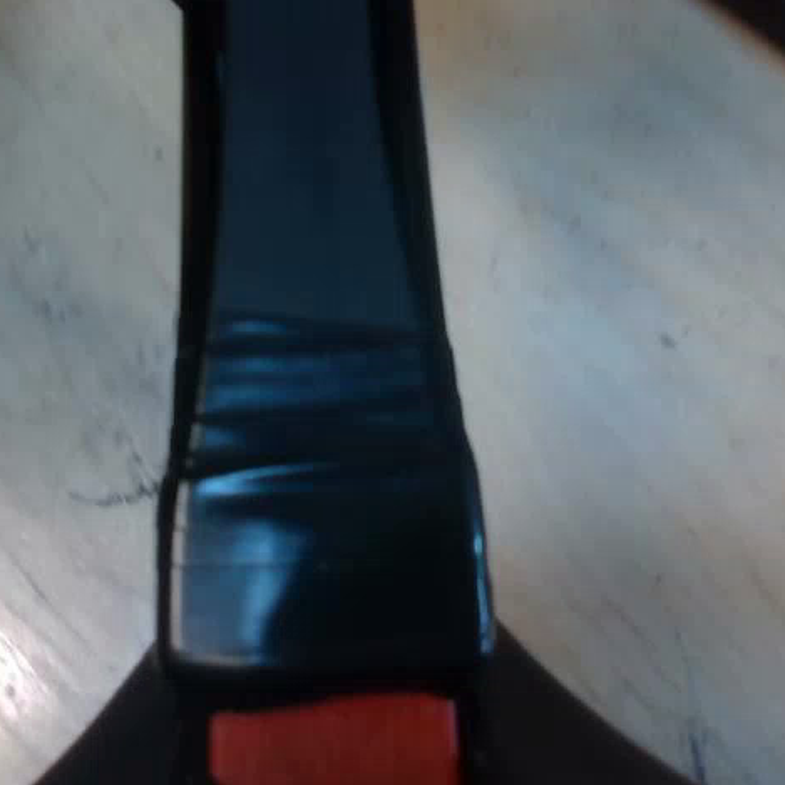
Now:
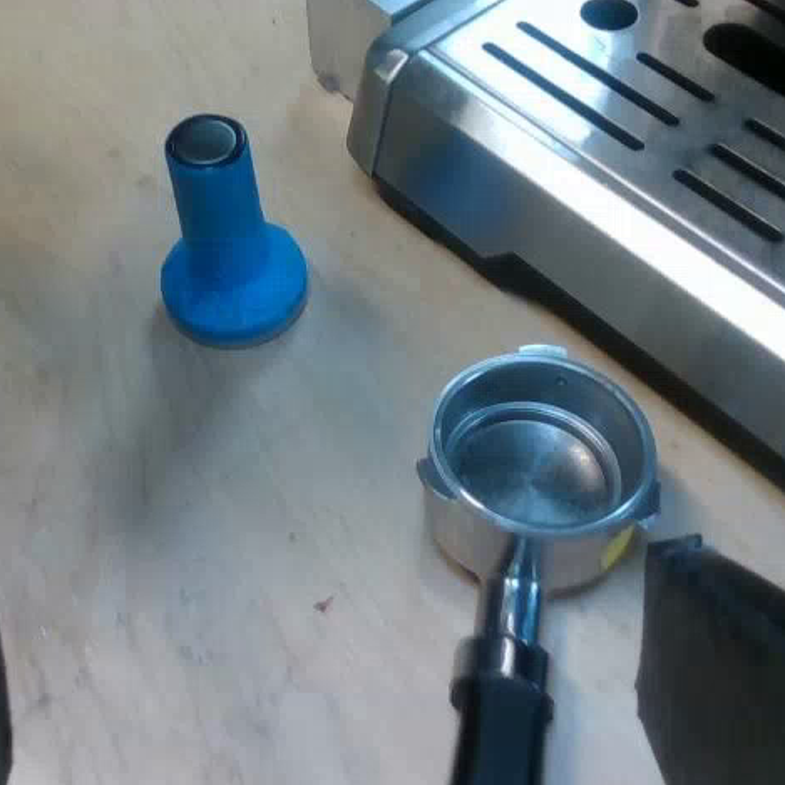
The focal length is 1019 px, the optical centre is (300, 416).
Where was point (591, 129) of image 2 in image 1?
out of view
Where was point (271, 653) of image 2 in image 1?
[150, 299]
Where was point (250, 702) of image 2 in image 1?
[130, 359]
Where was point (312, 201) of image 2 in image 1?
out of view
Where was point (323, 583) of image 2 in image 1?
hidden
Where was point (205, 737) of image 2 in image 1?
[80, 405]
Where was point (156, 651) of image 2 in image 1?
[5, 311]
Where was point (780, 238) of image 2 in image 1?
out of view
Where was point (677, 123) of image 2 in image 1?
out of view
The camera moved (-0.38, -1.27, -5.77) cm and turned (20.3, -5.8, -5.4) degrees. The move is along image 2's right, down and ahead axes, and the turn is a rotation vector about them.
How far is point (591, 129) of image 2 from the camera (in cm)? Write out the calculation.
In image 1: out of view, so can't triangulate
Depth by eye ≈ 31.0 cm
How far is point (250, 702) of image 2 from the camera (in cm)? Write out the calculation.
In image 1: (130, 359)
Lens distortion: small
Without the rotation = (130, 359) rotated by (-20.3, 5.8, 5.4) degrees = (219, 716)
Disparity in x = 219 - 250 = -31 px
Pixels from centre = 219 - 300 = -81 px
Depth = (focal length * move right - pixels from centre * move ahead) / disparity = (1019 * (-0.38) - (-81) * (-5.77)) / (-31) = (-387.22 - 467.37) / (-31) = -854.59 / (-31) = 27.6 cm
